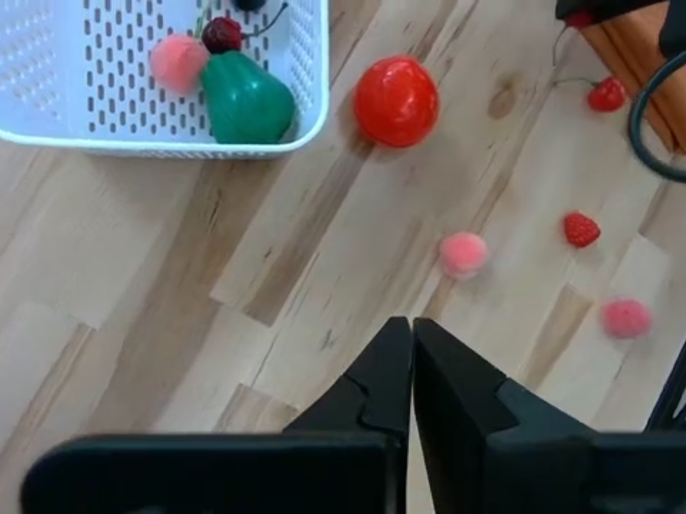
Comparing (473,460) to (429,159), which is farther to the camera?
(429,159)

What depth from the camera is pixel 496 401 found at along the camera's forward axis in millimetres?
65

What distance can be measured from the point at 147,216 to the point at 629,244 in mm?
359

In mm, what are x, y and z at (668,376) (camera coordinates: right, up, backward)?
(279, -102, -374)

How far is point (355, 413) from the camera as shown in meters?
0.062

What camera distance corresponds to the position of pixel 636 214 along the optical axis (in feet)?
1.183

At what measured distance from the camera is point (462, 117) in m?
0.327

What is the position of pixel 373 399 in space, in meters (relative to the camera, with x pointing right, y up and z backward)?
(0.005, -0.021, -0.066)

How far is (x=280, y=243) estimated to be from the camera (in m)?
0.304

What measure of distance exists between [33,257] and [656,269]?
44.9 centimetres

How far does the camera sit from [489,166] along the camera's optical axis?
1.091 ft

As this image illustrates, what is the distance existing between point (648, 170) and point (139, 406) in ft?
1.360

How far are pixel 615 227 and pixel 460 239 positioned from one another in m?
0.148

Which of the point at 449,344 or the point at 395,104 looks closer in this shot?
the point at 449,344

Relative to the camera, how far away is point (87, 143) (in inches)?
7.88

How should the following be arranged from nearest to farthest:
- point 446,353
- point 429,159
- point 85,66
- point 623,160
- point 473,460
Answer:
point 473,460 < point 446,353 < point 85,66 < point 429,159 < point 623,160

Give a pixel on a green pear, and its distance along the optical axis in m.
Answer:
[247, 99], 0.255 m

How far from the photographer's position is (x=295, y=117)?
26.8 cm
